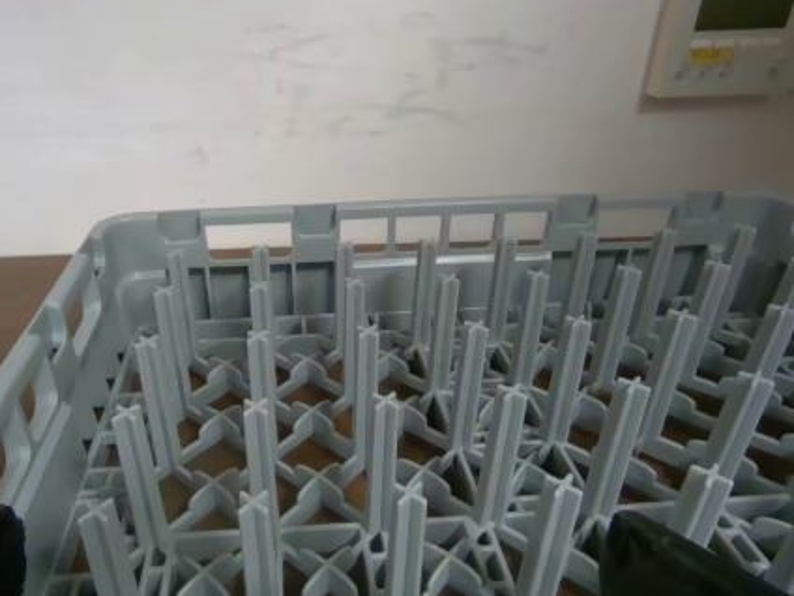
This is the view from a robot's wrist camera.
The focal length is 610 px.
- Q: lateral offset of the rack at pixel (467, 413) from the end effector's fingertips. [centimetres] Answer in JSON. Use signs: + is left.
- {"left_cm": -8.6}
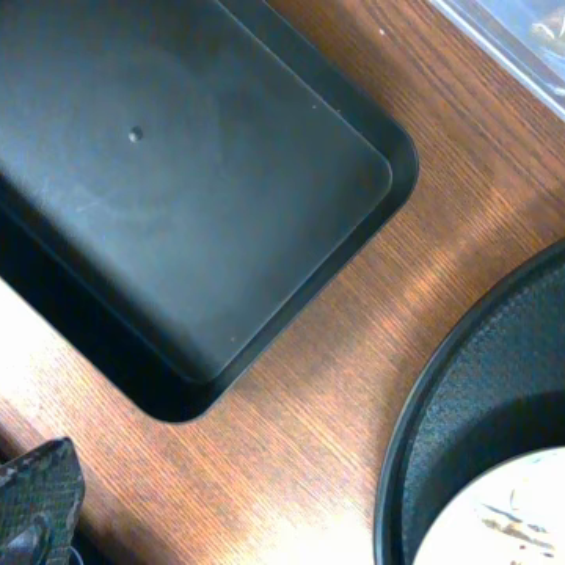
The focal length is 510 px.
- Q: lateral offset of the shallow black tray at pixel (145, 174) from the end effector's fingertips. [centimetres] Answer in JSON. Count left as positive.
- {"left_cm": 10.4}
